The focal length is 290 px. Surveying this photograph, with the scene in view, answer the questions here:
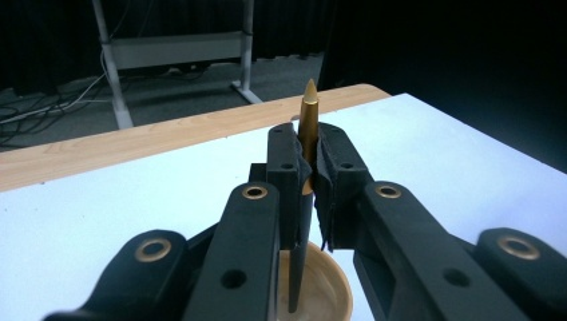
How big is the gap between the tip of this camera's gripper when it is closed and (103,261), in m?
0.213

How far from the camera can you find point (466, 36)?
91.7cm

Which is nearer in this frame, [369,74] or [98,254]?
[98,254]

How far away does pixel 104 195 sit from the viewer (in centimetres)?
28.6

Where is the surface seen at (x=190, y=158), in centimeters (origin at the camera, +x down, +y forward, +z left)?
(-0.3, 34.6, 11.1)

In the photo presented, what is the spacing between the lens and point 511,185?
0.383 metres

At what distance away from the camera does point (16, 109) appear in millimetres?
1485

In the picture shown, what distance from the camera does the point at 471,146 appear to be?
45.3 cm

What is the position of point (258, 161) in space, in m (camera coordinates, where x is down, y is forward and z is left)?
(0.001, 0.358, 0.030)

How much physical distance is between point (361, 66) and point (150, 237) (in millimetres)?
1389

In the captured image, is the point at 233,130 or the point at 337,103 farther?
the point at 337,103

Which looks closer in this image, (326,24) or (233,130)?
(233,130)

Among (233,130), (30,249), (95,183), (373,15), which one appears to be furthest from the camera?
(373,15)

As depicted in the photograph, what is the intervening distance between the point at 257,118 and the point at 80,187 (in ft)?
0.863

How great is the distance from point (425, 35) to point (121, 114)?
1444mm

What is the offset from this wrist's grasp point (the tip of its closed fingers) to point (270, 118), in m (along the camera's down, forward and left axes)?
(-0.072, 0.367, 0.031)

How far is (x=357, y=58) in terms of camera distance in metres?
1.313

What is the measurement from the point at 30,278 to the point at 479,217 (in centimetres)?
42.8

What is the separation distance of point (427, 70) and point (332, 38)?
1.628 feet

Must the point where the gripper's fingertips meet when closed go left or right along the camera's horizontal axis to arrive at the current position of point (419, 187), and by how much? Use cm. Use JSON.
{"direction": "right", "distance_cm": 15.8}

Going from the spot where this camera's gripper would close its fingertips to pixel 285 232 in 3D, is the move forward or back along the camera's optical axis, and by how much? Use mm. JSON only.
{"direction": "back", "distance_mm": 23}

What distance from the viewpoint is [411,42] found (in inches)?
43.15

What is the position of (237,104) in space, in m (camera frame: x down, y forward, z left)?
(-0.346, 1.806, 0.287)

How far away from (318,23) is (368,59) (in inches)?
53.89

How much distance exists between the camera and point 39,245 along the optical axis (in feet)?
0.776

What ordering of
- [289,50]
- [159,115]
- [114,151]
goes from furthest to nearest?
[289,50] → [159,115] → [114,151]

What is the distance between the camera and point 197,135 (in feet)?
1.360
